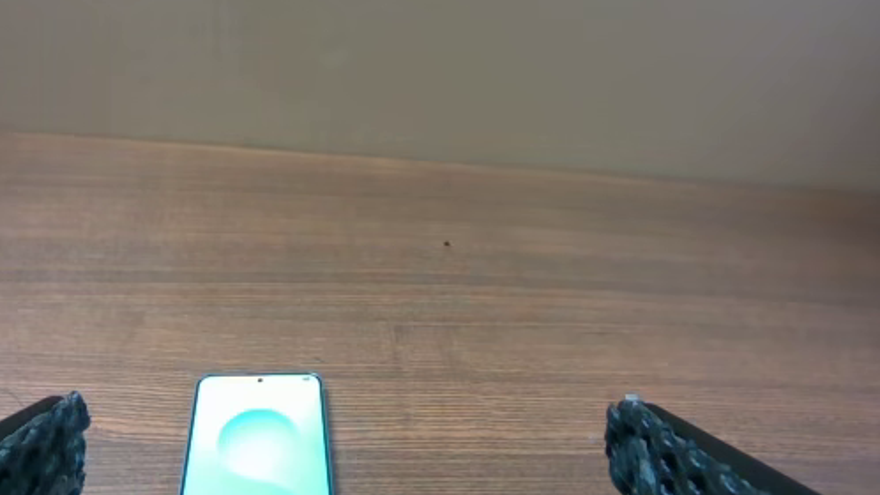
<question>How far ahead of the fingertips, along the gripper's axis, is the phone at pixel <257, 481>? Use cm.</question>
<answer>11.5 cm.</answer>
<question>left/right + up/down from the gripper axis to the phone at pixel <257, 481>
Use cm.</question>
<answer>4.6 cm to the left; 15.1 cm down.</answer>
